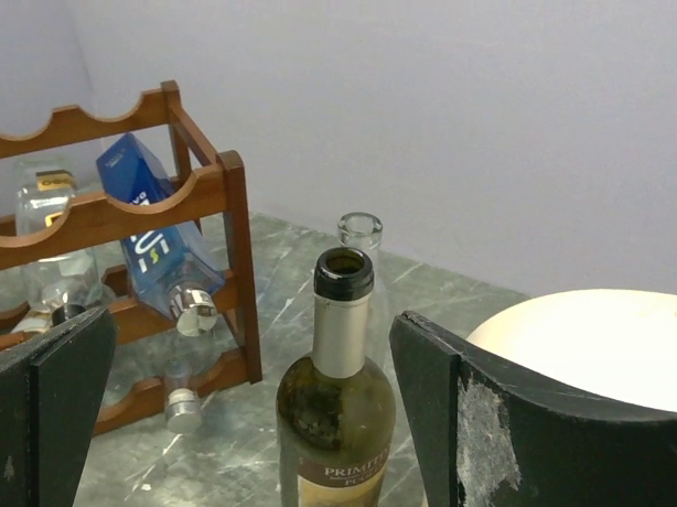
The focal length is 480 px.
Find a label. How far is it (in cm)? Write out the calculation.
Pixel: (339, 489)
Opposite edges: (298, 488), (380, 488)
Apparent size = 380 - 298 = 82 px
Real size ~ 5.4 cm
Distance = focal length * real size / apparent size = 480 * 5.4 / 82 = 31.6 cm
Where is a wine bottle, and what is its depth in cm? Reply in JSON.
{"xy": [335, 408], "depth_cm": 26.9}
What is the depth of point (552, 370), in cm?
24.8
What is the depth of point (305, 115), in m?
0.673
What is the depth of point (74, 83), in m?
0.866
